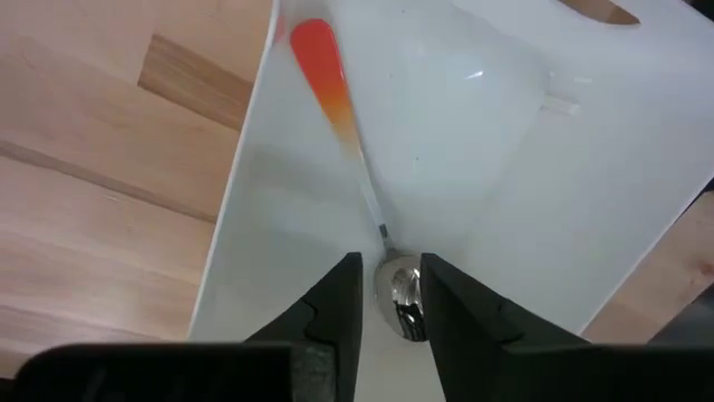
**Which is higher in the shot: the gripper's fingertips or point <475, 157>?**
point <475, 157>

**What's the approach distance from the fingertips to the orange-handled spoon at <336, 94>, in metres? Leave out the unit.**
0.065

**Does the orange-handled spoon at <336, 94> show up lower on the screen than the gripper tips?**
no

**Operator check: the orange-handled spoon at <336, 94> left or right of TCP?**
left

